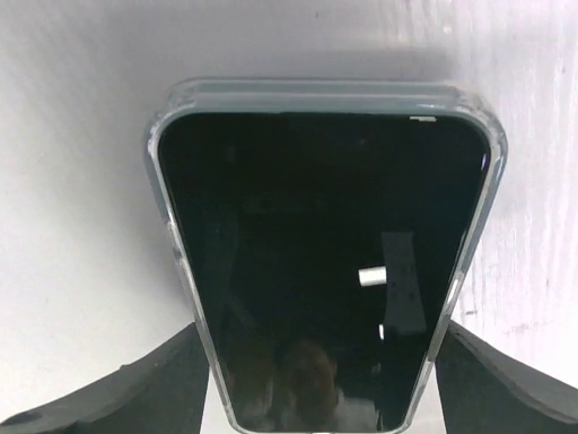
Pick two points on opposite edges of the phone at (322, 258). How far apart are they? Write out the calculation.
Actual size: about 6.9 cm
Opposite edges: (176, 258), (469, 260)
Apparent size = sqrt((469 - 176)^2 + (260 - 258)^2) = 293 px
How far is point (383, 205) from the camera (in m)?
0.092
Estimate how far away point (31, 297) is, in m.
0.146
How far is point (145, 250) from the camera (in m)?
0.135
